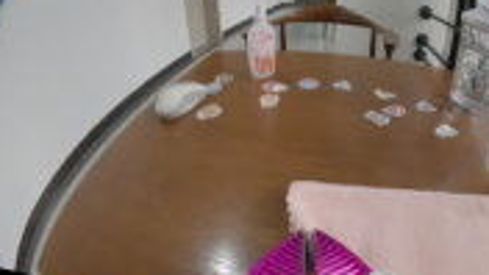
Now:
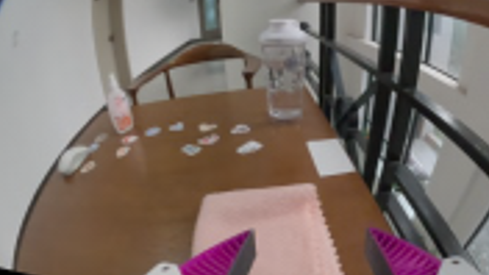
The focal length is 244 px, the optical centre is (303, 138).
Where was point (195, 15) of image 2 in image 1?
out of view
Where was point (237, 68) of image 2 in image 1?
[349, 37]
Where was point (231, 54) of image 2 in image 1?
[359, 22]
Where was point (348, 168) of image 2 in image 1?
out of view
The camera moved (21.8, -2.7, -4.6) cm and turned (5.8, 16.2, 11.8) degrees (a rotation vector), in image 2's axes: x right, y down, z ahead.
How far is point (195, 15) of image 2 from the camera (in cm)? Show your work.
Match in image 1: out of view, so can't triangulate
Depth ≈ 618.8 cm
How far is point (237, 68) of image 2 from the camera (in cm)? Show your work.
Match in image 1: (349, 37)
Lens distortion: too large to triangulate
Depth ≈ 174.3 cm
